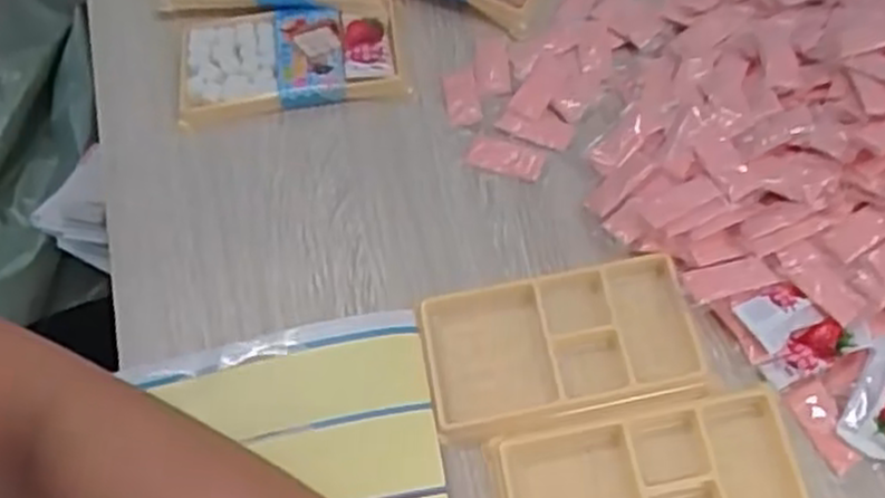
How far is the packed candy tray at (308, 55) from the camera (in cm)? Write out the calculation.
Endpoints: (178, 74), (399, 44)
Real span ~ 13.1 cm
Apparent span = sqrt((399 - 178)**2 + (74 - 44)**2) = 223 px
Focal length ~ 870 px
Depth = focal length * real span / apparent span = 870 * 13.1 / 223 = 51.1 cm
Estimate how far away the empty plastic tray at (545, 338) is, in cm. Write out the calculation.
Endpoints: (428, 376), (694, 323)
Real span ~ 12.9 cm
Apparent span = sqrt((694 - 428)**2 + (376 - 323)**2) = 271 px
Depth = focal length * real span / apparent span = 870 * 12.9 / 271 = 41.4 cm
